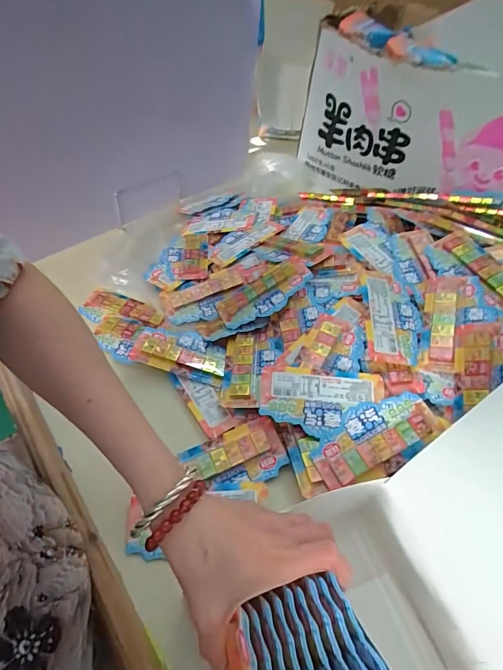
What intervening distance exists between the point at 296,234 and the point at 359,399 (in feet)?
1.122

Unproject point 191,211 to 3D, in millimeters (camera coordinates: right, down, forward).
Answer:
(-123, -252, 768)

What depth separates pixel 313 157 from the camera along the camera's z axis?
843mm

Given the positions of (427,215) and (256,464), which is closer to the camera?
(256,464)

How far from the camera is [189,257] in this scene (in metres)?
0.642

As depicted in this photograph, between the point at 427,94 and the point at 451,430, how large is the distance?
55.9 centimetres

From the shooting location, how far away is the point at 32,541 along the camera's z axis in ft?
1.106

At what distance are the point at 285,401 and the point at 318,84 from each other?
629 mm

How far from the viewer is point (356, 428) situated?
43.0 cm

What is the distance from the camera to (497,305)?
0.478 metres

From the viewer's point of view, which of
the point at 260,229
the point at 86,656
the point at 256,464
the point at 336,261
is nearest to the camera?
the point at 86,656

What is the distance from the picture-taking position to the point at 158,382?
0.505 metres

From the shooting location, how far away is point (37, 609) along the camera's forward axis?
0.969 ft

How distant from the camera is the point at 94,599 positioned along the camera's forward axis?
1.128 feet

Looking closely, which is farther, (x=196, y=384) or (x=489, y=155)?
(x=489, y=155)

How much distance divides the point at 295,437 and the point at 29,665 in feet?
0.975

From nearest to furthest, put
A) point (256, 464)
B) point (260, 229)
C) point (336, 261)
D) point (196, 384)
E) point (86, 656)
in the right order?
point (86, 656) < point (256, 464) < point (196, 384) < point (336, 261) < point (260, 229)

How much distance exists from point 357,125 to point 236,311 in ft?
1.462

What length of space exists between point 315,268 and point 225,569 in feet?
1.371

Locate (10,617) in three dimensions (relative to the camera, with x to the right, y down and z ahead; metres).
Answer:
(-0.174, 0.204, 0.272)

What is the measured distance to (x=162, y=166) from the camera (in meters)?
0.767

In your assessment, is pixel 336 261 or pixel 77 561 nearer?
pixel 77 561

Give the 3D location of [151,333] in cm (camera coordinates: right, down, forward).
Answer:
(-14.5, -0.2, 54.8)
